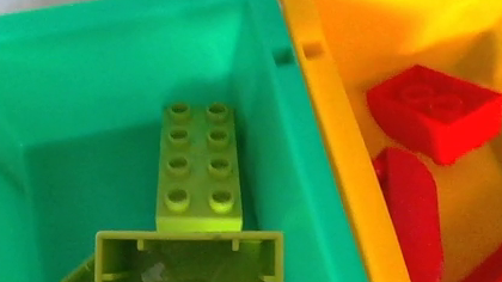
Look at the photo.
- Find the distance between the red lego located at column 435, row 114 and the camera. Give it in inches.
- 7.8 inches
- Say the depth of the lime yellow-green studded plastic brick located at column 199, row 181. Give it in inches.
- 7.1 inches
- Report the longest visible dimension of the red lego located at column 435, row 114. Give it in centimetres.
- 5.6 centimetres
